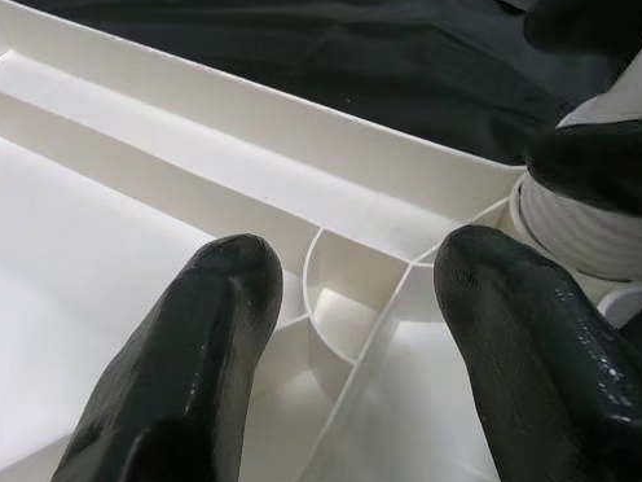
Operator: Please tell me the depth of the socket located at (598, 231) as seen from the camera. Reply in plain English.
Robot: The distance from the camera to the socket located at (598, 231) is 0.14 m.
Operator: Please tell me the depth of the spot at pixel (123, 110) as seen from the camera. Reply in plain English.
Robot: The distance from the camera to the spot at pixel (123, 110) is 0.26 m.
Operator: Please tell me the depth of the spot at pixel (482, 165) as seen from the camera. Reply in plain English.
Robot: The distance from the camera to the spot at pixel (482, 165) is 0.20 m.
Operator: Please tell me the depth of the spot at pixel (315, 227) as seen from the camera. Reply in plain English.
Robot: The distance from the camera to the spot at pixel (315, 227) is 0.19 m.
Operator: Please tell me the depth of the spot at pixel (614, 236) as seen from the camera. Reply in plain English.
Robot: The distance from the camera to the spot at pixel (614, 236) is 0.14 m.
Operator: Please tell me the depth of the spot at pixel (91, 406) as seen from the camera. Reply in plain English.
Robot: The distance from the camera to the spot at pixel (91, 406) is 0.06 m.
